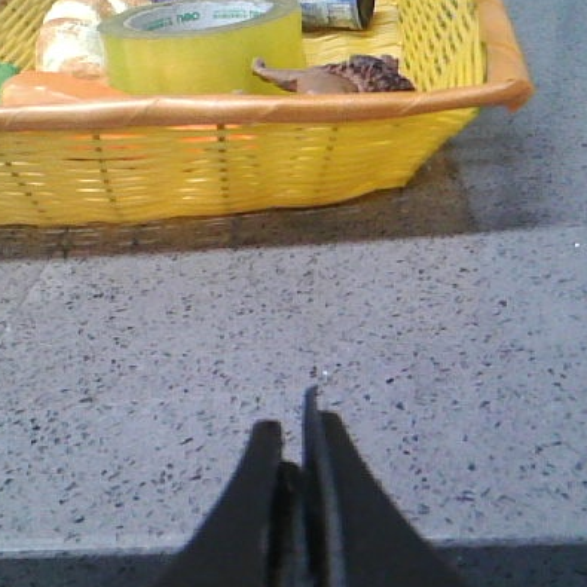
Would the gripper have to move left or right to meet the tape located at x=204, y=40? left
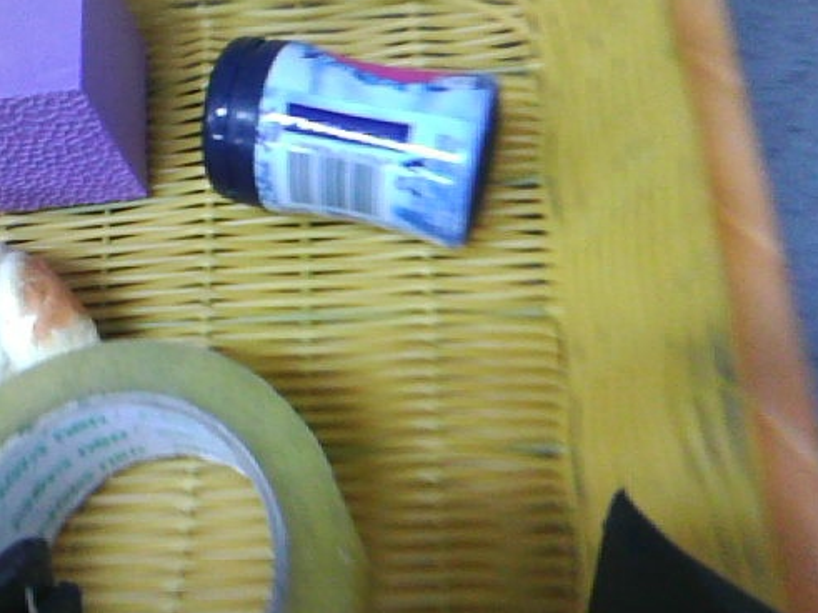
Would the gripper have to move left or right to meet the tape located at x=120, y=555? left
